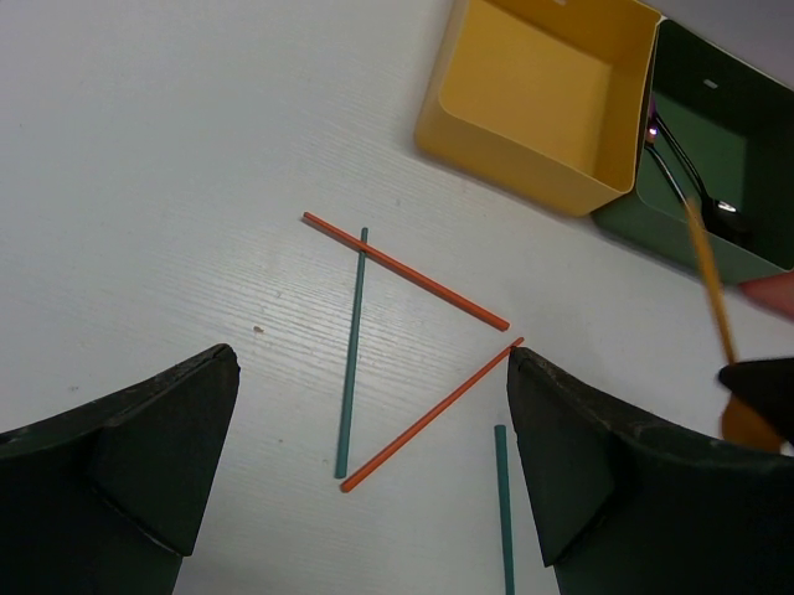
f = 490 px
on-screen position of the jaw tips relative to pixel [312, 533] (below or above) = Above.
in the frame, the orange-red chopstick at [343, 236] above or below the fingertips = Above.
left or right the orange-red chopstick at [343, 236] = Left.
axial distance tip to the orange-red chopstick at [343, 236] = 0.20 m.
